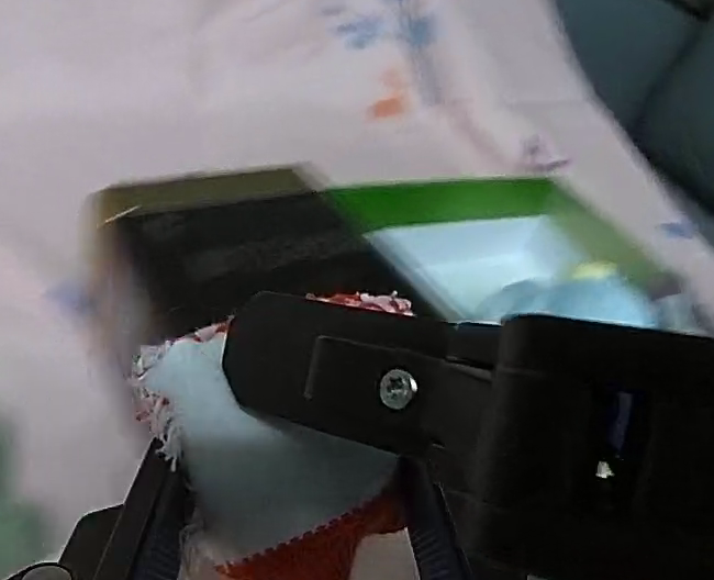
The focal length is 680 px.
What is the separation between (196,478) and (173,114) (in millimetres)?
504

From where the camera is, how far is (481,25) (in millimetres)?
677

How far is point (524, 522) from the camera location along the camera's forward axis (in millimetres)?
45

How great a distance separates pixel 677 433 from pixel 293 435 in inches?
2.89

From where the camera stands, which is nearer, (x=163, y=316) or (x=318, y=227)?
(x=163, y=316)

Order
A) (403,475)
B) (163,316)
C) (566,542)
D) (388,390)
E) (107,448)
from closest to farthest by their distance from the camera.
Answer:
(566,542)
(388,390)
(403,475)
(163,316)
(107,448)

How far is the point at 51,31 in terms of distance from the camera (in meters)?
0.50

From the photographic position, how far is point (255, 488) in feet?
0.34

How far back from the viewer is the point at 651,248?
0.62 metres

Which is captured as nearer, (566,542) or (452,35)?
(566,542)

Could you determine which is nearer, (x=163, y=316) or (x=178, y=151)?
(x=163, y=316)

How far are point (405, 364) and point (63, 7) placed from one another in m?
0.55

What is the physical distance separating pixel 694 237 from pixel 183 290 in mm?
602

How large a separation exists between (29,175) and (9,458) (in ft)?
0.80

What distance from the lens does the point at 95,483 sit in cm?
27.4

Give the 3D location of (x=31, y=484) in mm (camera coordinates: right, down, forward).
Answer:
(-141, 86, 263)

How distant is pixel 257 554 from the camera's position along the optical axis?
10.4 centimetres

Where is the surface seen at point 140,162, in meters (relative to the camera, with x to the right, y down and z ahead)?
(-0.164, -0.097, 0.490)

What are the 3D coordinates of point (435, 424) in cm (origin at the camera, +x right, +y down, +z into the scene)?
(0.9, 1.5, 7.6)

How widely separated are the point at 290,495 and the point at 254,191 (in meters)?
0.24

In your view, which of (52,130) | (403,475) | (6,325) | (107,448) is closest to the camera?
(403,475)

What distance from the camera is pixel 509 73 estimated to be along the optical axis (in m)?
0.68

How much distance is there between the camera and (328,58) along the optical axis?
0.62m
